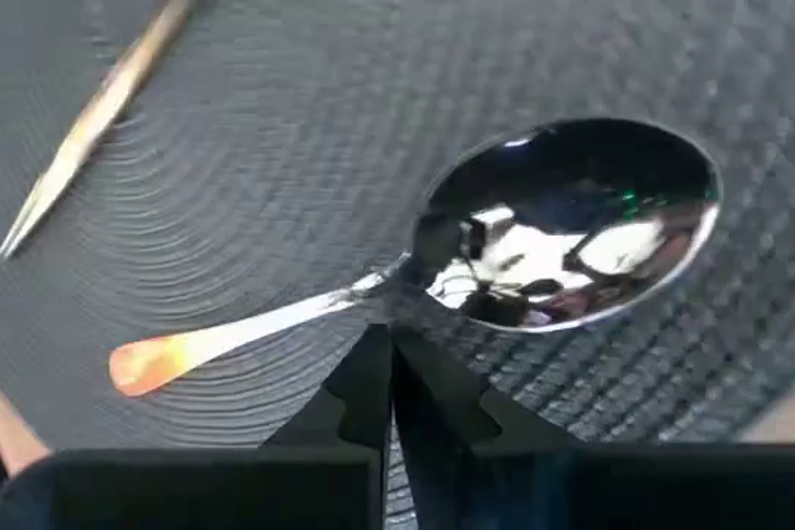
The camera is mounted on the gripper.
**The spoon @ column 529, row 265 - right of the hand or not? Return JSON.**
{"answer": true}

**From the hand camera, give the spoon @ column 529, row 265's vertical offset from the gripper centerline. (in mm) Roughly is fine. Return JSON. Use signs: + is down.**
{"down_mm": -25}

